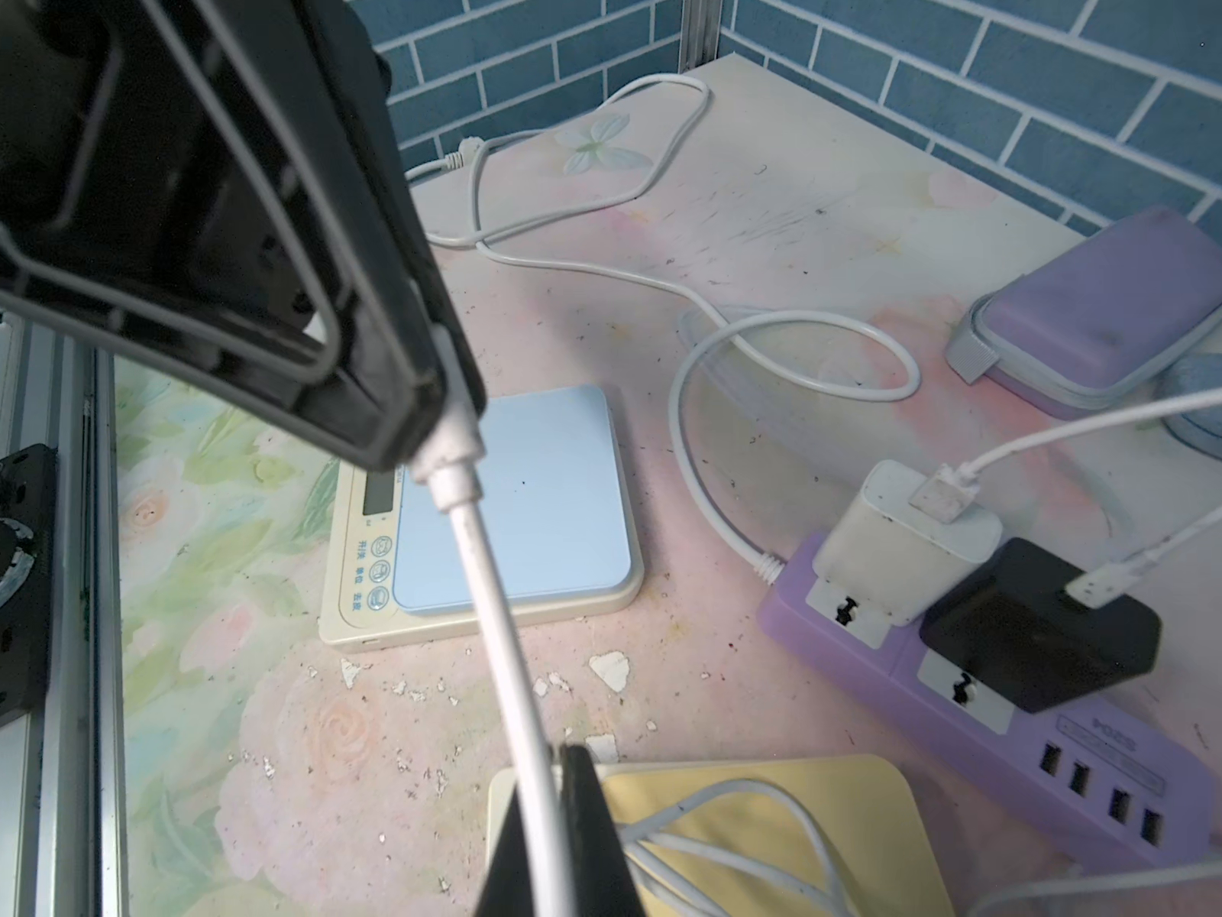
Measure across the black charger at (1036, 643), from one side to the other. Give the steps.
True span: about 5.7 cm
Opposite edges: (1006, 698), (1078, 569)
Apparent span = sqrt((1078 - 1006)^2 + (698 - 569)^2) = 148 px
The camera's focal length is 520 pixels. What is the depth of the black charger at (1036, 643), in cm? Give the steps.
Depth = focal length * true span / apparent span = 520 * 5.7 / 148 = 20.0 cm
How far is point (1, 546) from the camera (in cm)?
31.8
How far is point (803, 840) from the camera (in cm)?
19.5
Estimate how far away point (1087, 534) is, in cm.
27.5
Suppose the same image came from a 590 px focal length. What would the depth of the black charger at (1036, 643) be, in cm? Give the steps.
Depth = focal length * true span / apparent span = 590 * 5.7 / 148 = 22.7 cm
